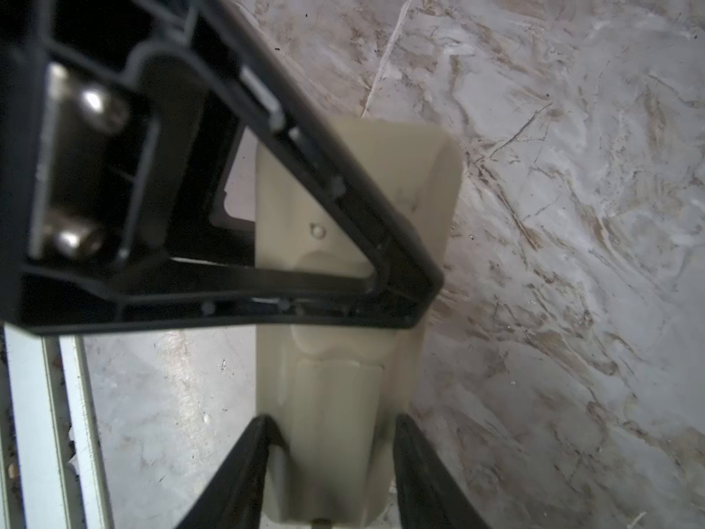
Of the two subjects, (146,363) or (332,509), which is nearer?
(332,509)

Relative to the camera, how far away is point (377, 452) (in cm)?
8.9

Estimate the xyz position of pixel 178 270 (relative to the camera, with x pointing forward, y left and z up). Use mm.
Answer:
(61, 37, -1)

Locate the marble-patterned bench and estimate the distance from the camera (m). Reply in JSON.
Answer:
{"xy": [601, 229], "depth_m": 0.266}

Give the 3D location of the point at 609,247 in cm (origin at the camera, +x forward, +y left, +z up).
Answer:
(26.3, -21.1, 1.4)

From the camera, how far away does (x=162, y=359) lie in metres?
0.186

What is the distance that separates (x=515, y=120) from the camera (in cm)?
27.8

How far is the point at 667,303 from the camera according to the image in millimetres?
260

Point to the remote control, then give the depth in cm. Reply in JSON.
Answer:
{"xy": [345, 389], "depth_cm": 8.0}

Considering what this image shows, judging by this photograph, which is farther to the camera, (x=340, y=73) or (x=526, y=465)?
(x=340, y=73)

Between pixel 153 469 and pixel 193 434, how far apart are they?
0.092ft

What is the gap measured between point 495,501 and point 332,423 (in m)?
0.186

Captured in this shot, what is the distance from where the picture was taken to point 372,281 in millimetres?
66

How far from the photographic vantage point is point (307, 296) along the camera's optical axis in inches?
2.48

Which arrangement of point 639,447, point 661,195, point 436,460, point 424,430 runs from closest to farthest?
1. point 436,460
2. point 424,430
3. point 639,447
4. point 661,195

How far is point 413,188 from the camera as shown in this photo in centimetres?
6.5

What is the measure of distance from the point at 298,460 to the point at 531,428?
19.9cm

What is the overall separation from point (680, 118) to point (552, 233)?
0.643 feet

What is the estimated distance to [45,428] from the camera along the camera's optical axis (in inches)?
6.60
